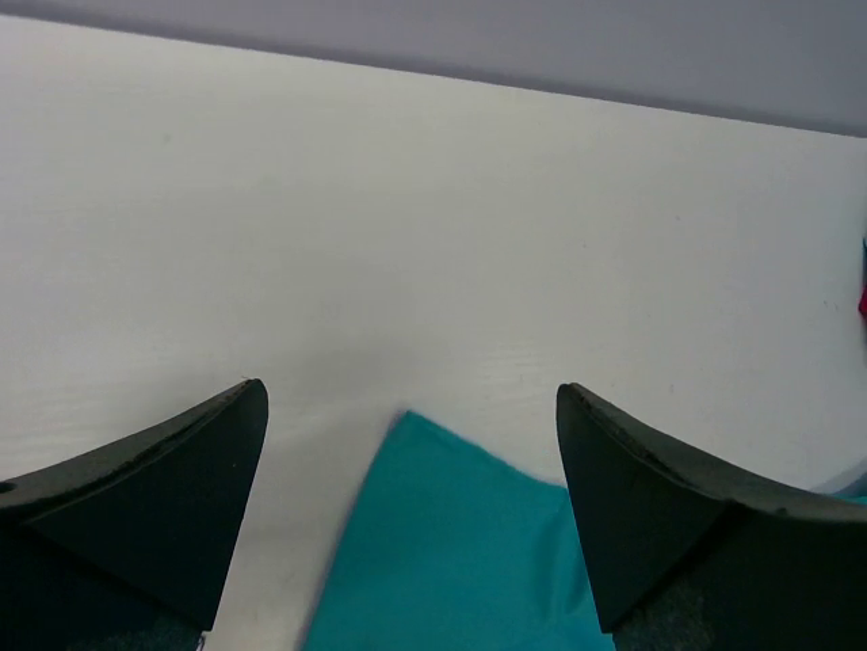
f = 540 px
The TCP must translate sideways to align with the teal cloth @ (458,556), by 2.0 centimeters right.
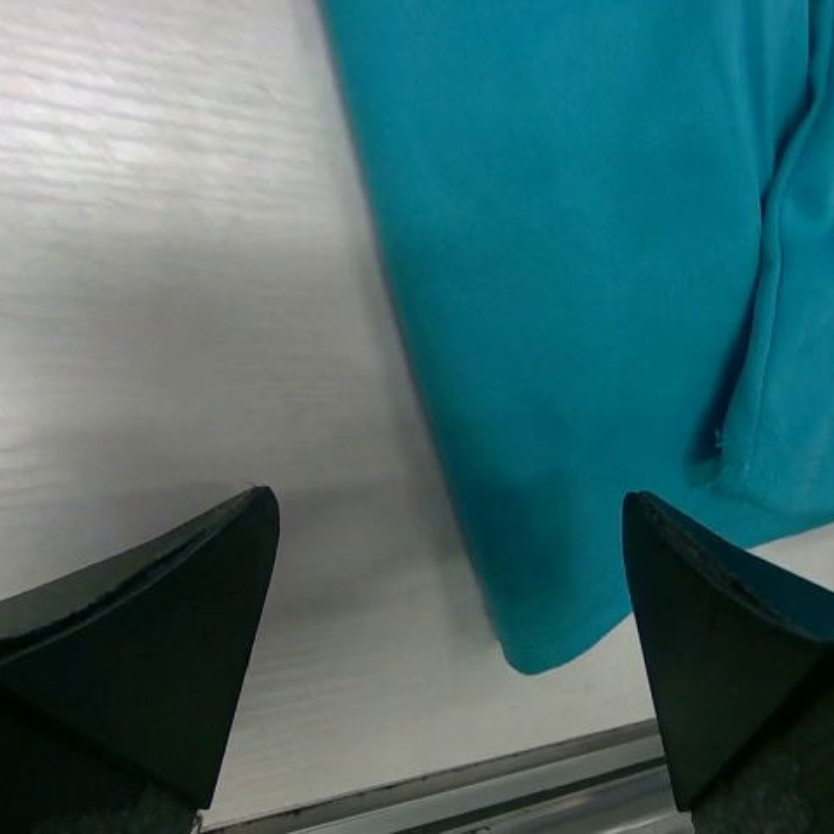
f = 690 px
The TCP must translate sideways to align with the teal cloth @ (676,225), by 5.7 centimeters right.
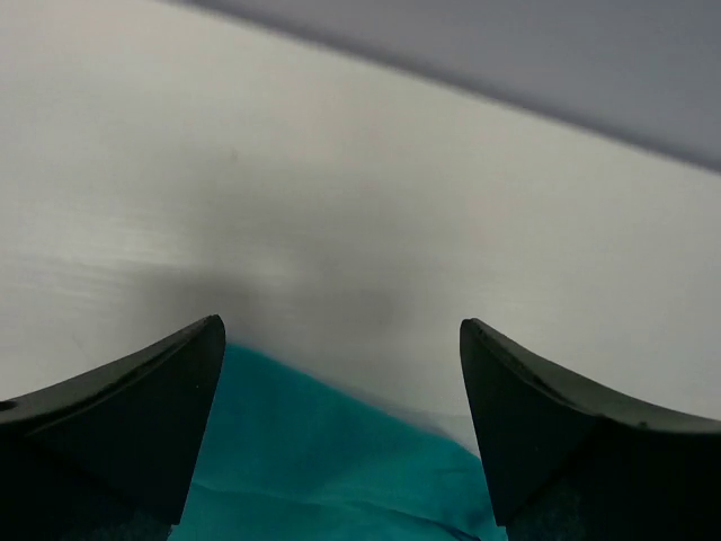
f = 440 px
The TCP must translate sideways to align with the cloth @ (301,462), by 2.0 centimeters left.
